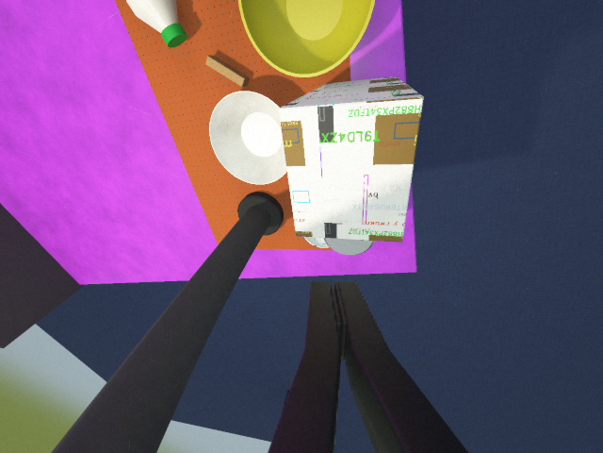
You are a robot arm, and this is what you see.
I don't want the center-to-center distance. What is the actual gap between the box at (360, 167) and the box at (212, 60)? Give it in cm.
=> approx. 11.4 centimetres
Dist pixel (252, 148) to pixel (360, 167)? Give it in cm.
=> approx. 28.5 centimetres
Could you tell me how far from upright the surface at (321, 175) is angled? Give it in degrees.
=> approx. 90°
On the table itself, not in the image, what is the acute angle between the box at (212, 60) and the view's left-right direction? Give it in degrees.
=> approx. 28°
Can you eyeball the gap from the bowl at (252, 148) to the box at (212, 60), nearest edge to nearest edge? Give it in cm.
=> approx. 1.9 centimetres
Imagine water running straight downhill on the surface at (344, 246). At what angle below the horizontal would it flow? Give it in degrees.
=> approx. 0°
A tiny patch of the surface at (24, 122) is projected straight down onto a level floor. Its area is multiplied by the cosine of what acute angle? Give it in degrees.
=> approx. 0°
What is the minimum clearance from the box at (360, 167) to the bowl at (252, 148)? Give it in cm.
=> approx. 4.1 centimetres
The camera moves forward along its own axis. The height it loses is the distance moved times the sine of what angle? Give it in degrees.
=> approx. 54°
